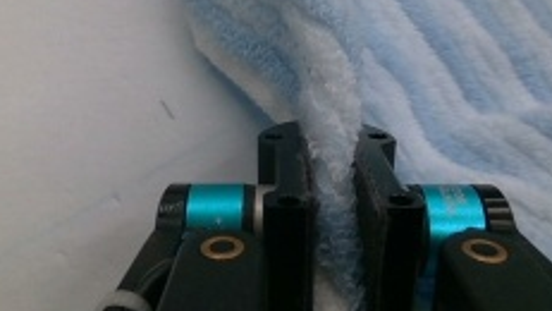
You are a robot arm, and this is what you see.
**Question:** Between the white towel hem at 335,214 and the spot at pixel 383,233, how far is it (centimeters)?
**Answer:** about 1.3 cm

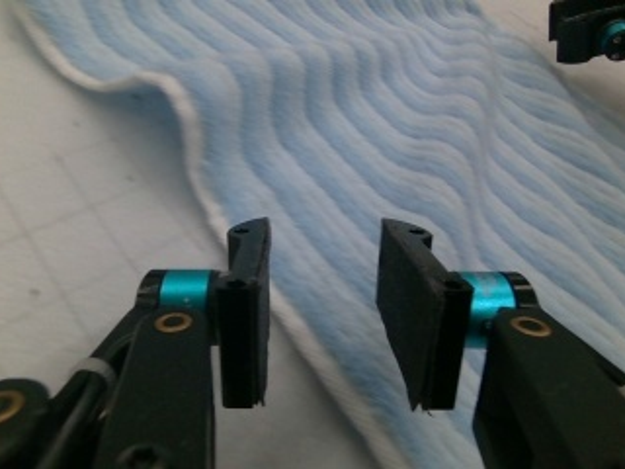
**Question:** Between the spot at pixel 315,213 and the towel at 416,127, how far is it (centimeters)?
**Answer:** about 7.9 cm

